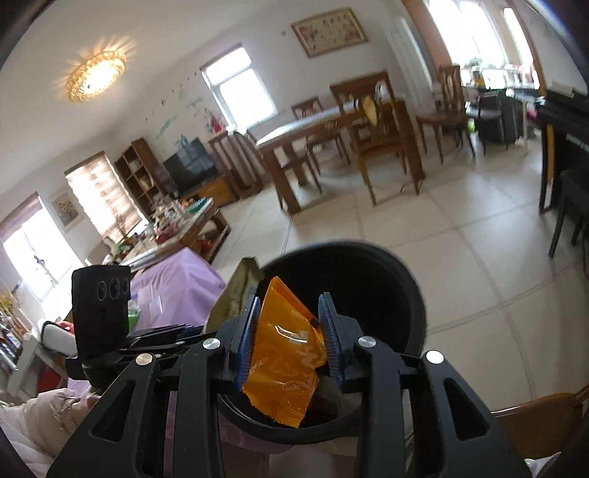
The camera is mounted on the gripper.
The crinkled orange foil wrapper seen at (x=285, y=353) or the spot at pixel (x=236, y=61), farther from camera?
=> The spot at pixel (x=236, y=61)
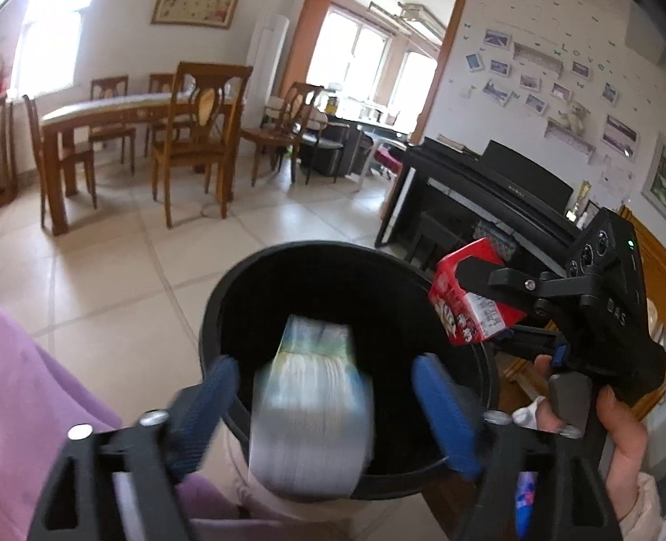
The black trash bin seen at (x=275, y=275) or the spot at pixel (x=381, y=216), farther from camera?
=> The spot at pixel (x=381, y=216)
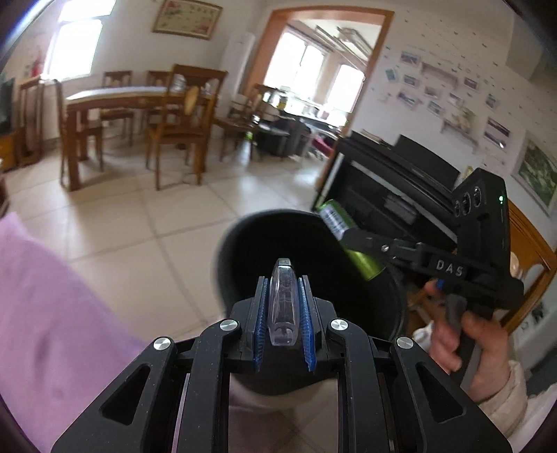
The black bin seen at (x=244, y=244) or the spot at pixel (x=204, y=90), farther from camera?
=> The spot at pixel (x=204, y=90)
